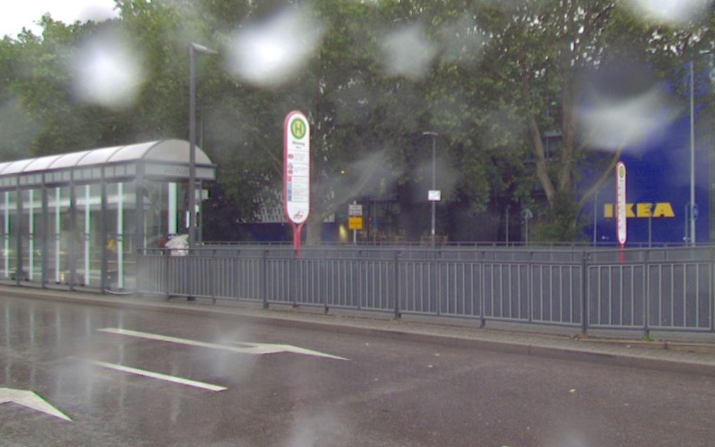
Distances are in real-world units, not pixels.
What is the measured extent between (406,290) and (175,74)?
32651mm

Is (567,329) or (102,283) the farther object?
(102,283)

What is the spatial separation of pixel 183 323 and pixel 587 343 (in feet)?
21.1

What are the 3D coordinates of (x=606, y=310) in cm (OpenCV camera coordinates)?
(278, 94, 827)

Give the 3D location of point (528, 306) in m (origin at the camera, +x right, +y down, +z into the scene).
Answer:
(2.05, 0.97, 8.96)

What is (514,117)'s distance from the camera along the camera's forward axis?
30144 mm

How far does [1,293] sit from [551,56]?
835 inches

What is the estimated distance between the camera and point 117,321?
12.8 m

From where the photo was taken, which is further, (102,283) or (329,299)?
(102,283)

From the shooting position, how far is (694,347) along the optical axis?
7417 millimetres

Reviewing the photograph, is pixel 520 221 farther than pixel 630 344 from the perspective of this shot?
Yes

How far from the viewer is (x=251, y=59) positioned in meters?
38.4

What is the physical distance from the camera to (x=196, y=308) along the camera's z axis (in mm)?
13097

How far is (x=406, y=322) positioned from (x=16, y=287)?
12.6m

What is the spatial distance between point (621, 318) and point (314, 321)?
14.3 feet

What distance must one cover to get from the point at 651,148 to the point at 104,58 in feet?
131

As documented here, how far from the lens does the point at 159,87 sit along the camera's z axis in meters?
39.4

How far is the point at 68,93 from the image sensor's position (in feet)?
175

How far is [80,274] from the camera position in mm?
17294

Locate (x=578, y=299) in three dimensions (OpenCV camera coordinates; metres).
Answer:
(2.51, 0.84, 8.46)

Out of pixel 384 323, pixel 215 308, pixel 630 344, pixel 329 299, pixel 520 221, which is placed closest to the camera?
pixel 630 344

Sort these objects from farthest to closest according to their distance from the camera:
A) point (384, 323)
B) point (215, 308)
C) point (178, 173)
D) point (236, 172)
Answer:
point (236, 172) → point (178, 173) → point (215, 308) → point (384, 323)

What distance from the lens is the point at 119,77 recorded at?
41874 millimetres
